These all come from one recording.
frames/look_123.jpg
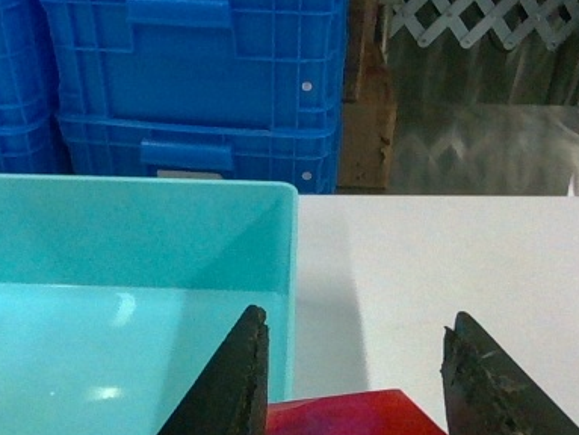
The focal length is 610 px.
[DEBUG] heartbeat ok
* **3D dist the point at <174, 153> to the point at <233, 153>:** 6.4cm.
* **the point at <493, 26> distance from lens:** 148.0cm.
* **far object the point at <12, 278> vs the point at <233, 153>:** The point at <233, 153>.
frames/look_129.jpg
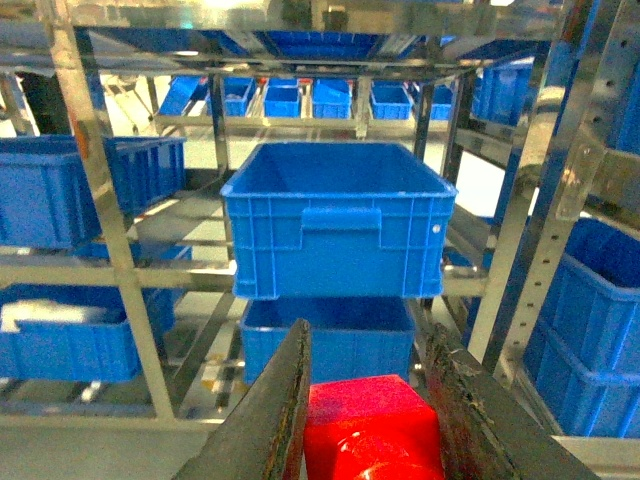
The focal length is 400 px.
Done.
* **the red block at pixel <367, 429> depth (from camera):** 8.3cm.
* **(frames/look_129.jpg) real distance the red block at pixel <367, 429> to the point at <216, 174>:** 134.7cm.
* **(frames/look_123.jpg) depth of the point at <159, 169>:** 69.3cm.
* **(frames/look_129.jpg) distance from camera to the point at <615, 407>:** 75.9cm.
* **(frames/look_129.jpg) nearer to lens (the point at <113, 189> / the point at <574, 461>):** The point at <574, 461>.
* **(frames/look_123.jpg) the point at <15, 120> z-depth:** 64.3cm.
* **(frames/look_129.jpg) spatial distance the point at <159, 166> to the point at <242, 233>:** 71.6cm.
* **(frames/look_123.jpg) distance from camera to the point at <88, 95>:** 66.0cm.
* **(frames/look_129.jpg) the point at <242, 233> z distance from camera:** 55.0cm.
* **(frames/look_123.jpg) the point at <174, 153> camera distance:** 66.6cm.
